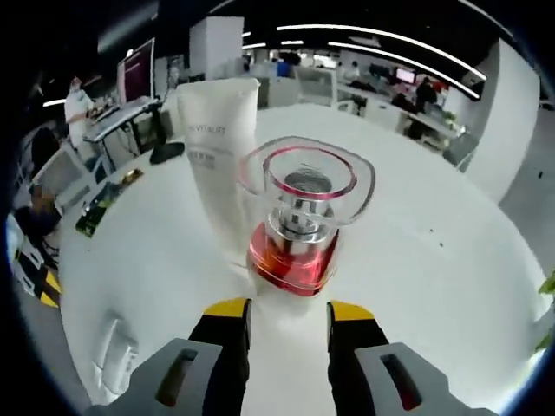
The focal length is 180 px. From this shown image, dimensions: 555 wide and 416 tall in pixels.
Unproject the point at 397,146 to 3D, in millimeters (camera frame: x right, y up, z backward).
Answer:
(392, 254, -545)

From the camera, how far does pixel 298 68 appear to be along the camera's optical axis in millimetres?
1341

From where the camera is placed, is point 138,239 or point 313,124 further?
point 313,124

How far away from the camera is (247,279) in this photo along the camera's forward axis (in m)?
0.195

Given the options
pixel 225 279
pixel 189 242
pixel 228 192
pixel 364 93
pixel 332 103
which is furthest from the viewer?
pixel 364 93

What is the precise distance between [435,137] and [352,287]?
2.527 m

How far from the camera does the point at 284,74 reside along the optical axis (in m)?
2.120

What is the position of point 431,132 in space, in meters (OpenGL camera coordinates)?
(1.811, 1.071, -1.627)

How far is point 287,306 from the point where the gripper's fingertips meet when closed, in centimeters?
6.6

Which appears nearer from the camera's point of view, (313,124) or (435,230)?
(435,230)

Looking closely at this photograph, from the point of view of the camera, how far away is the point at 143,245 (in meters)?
0.204

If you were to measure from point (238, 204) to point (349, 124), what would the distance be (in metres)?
0.674

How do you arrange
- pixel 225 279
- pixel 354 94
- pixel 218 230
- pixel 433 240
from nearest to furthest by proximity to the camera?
pixel 218 230, pixel 225 279, pixel 433 240, pixel 354 94

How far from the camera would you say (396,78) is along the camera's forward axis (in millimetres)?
2354

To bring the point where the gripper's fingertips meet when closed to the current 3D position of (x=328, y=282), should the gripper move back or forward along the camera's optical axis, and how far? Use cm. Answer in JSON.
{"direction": "forward", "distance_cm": 7.2}

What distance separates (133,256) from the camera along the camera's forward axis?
0.622 ft

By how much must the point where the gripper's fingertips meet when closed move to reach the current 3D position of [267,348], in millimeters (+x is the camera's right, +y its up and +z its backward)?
(-32, -74, -17)

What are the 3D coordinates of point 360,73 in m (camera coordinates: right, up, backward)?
(1.417, 2.846, -2.621)

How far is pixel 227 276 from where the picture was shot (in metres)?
0.194

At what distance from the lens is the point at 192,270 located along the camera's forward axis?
0.633 feet

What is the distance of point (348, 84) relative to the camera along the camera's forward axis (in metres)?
2.124

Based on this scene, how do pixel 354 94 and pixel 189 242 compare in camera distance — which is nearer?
pixel 189 242

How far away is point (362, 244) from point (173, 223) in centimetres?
27.8

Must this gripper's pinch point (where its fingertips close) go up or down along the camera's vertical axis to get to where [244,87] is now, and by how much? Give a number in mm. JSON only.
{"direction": "up", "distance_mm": 112}

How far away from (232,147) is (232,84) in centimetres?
3.2

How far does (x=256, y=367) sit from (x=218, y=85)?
21.7cm

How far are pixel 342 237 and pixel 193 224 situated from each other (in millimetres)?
214
